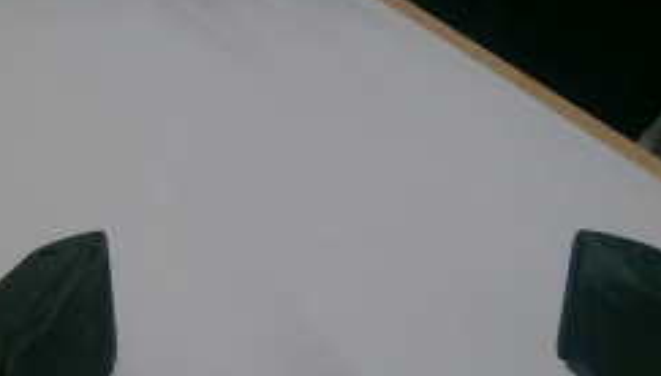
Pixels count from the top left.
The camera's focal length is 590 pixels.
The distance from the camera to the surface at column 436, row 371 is 8.1 inches.
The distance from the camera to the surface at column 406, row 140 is 13.1 inches.
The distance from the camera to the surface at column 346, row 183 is 11.0 inches.
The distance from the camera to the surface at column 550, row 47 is 72.3 inches.
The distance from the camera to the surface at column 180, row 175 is 9.5 inches.
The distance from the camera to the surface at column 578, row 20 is 69.9 inches.
